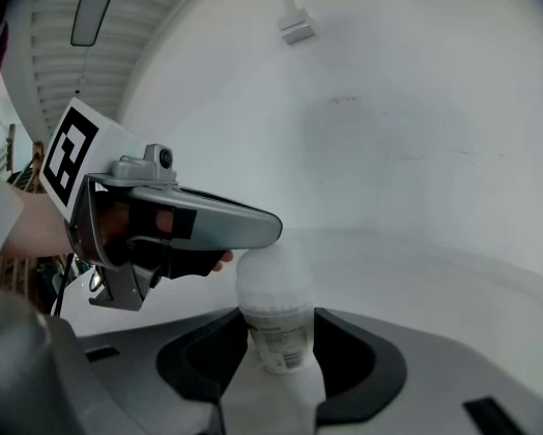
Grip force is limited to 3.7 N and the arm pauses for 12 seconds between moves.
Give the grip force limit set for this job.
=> The grip force limit is 3.7 N.
Ranking point (x=339, y=305) and point (x=231, y=190) by distance from the camera, which comes out farther?
=> Point (x=231, y=190)
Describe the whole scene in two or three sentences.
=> A white bottle with a printed label stands on a pale surface between the black fingers of a gripper. To the left, a hand holds another gripper-like device, grey and black, with a black-and-white square marker on it. The background is mostly a plain white wall, with a ribbed ceiling visible at the upper left.
Checking: how far is the container located at (x=277, y=319) from my camera right now? Roughly is fine.
=> 8 cm
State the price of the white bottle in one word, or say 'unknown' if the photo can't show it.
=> Unknown
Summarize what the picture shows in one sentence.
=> The picture shows a white labelled bottle between black gripper fingers, with a hand-held grey device bearing a square marker reaching in from the left.
Give me the depth of point (x=140, y=268). Roughly is fine.
=> 10 cm
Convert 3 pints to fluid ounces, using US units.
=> Three US pints equal 48 US fluid ounces.
Check whether point (x=305, y=254) lies at a greater depth than point (x=306, y=332).
=> Yes
